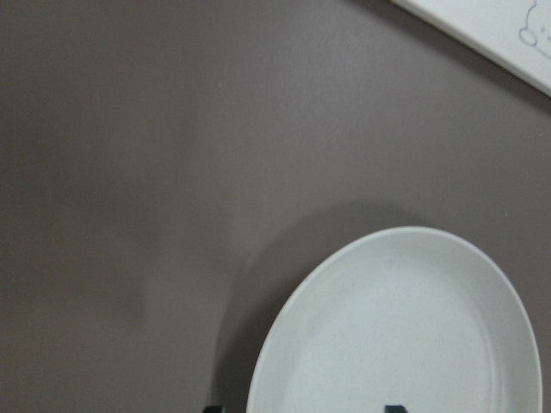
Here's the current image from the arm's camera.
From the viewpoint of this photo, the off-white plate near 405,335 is twenty-six centimetres away.
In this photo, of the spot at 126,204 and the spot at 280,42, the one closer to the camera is the spot at 126,204.
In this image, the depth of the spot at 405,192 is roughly twenty-seven centimetres.
